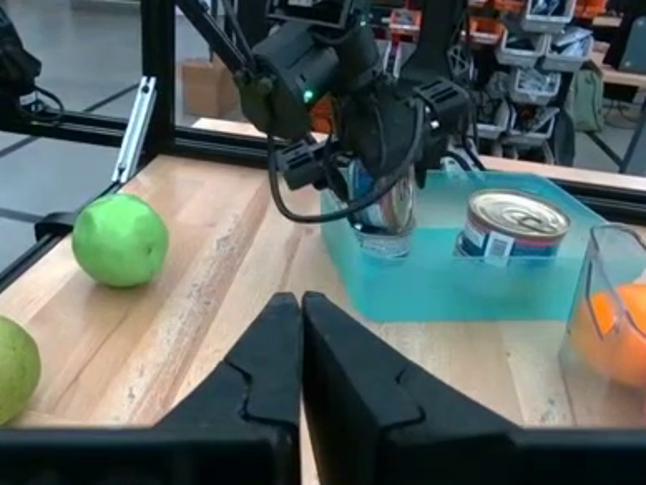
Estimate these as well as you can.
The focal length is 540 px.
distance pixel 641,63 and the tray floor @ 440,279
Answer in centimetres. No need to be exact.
193 cm
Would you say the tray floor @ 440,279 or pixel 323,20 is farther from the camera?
the tray floor @ 440,279
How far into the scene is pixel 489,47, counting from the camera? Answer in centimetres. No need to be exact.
211 cm
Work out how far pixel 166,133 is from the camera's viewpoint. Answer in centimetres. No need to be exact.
73 cm
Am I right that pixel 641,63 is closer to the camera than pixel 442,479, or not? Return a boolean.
false
